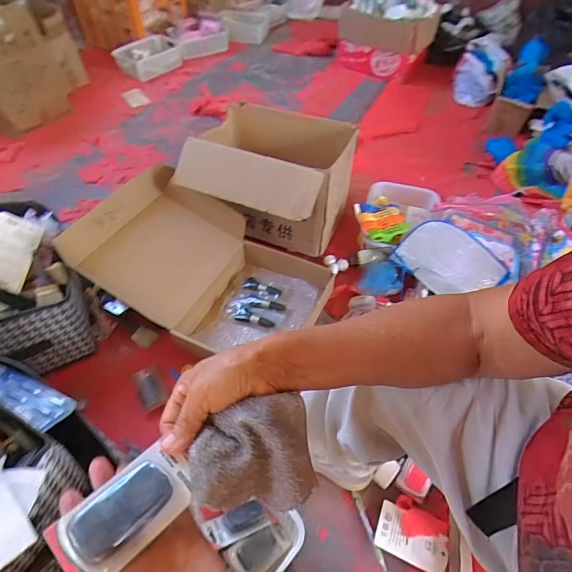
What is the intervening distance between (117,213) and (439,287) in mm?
818

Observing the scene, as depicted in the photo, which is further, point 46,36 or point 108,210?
point 46,36

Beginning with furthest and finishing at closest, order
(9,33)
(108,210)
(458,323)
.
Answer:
(9,33) → (108,210) → (458,323)

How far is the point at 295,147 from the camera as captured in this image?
44.85 inches

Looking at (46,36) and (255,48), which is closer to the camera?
(46,36)

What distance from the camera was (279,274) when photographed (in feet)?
3.325

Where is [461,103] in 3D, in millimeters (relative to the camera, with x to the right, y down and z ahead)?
(823, -856, 1748)

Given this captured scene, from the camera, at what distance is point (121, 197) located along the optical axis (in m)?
0.902

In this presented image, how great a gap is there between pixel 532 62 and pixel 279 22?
134.1 centimetres

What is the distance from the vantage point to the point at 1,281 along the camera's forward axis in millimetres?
752

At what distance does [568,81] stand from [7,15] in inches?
78.74

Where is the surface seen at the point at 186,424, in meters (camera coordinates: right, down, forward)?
(-0.081, 0.113, 0.303)

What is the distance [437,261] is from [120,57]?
1614 millimetres

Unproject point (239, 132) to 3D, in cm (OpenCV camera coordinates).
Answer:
(-14.3, -46.6, 113.4)

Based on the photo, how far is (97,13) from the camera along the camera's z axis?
172.4cm

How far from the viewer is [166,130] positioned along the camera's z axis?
1.434 meters

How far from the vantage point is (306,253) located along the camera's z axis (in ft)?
3.454

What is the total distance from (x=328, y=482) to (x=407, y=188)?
2.893 feet

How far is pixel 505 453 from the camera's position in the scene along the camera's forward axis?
0.349 meters

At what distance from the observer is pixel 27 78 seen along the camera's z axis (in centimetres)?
134.3

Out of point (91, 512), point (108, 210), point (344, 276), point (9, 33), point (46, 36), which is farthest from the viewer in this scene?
point (46, 36)

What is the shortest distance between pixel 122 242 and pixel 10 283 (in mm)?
233

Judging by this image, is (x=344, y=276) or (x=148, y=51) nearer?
(x=344, y=276)
